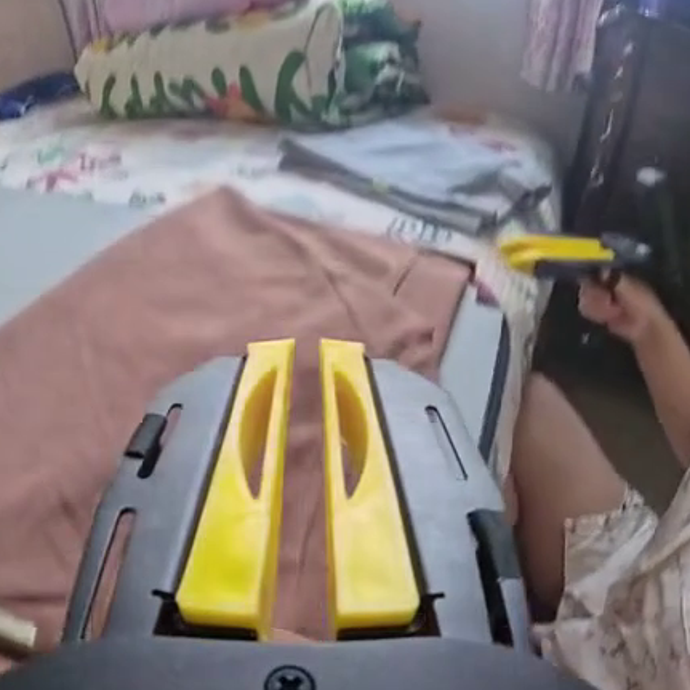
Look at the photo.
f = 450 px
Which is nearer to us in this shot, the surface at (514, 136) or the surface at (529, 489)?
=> the surface at (529, 489)
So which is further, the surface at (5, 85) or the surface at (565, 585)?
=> the surface at (5, 85)
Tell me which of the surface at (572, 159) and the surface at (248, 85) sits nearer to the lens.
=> the surface at (248, 85)
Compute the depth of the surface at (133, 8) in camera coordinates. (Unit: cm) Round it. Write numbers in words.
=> one hundred six centimetres
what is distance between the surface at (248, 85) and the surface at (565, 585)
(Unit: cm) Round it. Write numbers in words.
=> one hundred thirteen centimetres
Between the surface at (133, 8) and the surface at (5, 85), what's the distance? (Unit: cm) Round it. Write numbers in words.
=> one hundred two centimetres
